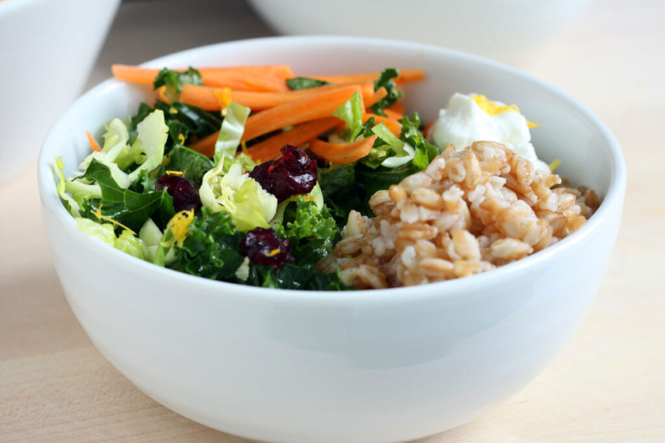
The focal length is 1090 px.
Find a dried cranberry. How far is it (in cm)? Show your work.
Pixel: (287, 173)
Edges: (249, 176), (315, 168)
Size in the image = sqrt((315 - 249)^2 + (176 - 168)^2) = 66 px
Real size: about 1.7 cm
Distance = focal length * real size / size in the image = 1090 * 1.7 / 66 = 28.1 cm
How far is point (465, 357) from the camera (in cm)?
23.4
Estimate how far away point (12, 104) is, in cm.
32.4
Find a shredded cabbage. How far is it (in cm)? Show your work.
Pixel: (238, 196)
Edges: (204, 174), (271, 219)
Size in the image = sqrt((271 - 204)^2 + (219 - 174)^2) = 81 px
Real size: about 2.0 cm
Distance = focal length * real size / size in the image = 1090 * 2.0 / 81 = 26.9 cm
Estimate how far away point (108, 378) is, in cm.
28.0
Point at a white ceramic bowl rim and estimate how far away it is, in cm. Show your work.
Pixel: (357, 294)
Edges: (42, 191), (620, 191)
Size in the image = 620 - 42 = 578 px
Real size: about 12.8 cm
Distance = focal length * real size / size in the image = 1090 * 12.8 / 578 = 24.1 cm
